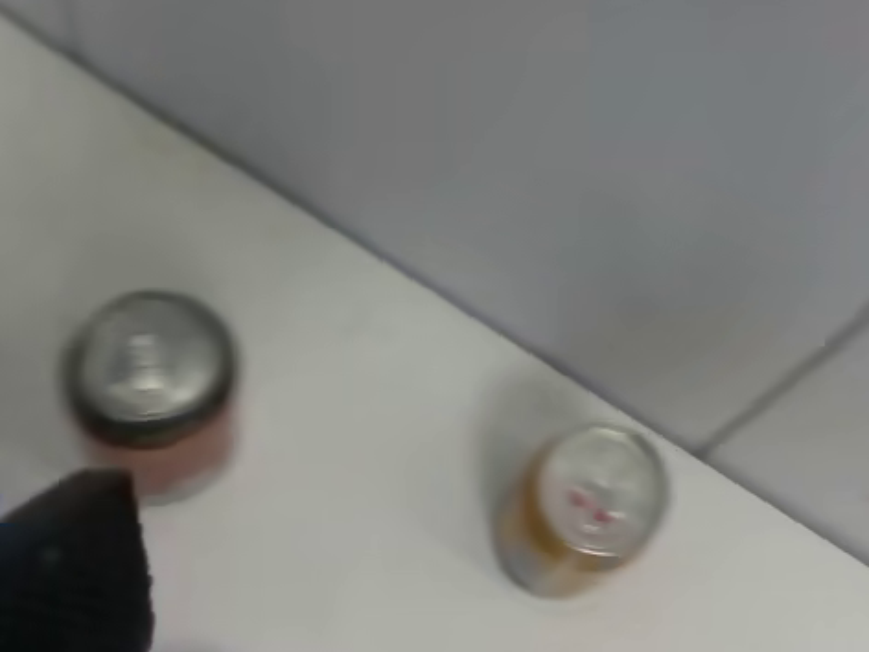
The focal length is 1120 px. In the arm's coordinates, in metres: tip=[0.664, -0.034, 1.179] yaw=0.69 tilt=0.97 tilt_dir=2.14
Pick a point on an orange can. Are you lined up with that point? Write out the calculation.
Orange can: pixel (580, 509)
Going straight down, the gripper lands: below the picture
Gap right in the picture: about 0.064 m
Gap up in the picture: about 0.121 m
Picture right, in the arm's axes = (cos(yaw), sin(yaw)) = (cos(0.69), sin(0.69)) = (0.771, 0.637)
Picture up, in the arm's axes = (-sin(yaw), cos(yaw)) = (-0.637, 0.771)
Move = gap right * picture right + gap up * picture up = 0.064 * (0.771, 0.637) + 0.121 * (-0.637, 0.771) = (-0.028, 0.134) m
New position = tip + move = (0.664, -0.034) + (-0.028, 0.134) = (0.636, 0.100) m
Distance to move = sqrt((-0.028)^2 + 0.134^2) = 0.137 m
Lined up (within 0.02 m)? 0.137 >= 0.02, so no
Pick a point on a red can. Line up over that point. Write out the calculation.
Red can: pixel (151, 367)
Going straight down, the gripper lands: below the picture
Gap right in the picture: about -0.109 m
Gap up in the picture: about 0.162 m
Picture right, in the arm's axes = (cos(yaw), sin(yaw)) = (cos(0.69), sin(0.69)) = (0.771, 0.637)
Picture up, in the arm's axes = (-sin(yaw), cos(yaw)) = (-0.637, 0.771)
Move = gap right * picture right + gap up * picture up = -0.109 * (0.771, 0.637) + 0.162 * (-0.637, 0.771) = (-0.187, 0.055) m
New position = tip + move = (0.664, -0.034) + (-0.187, 0.055) = (0.477, 0.021) m
Distance to move = sqrt((-0.187)^2 + 0.055^2) = 0.195 m
Already lined up (within 0.02 m)? 0.195 >= 0.02, so no
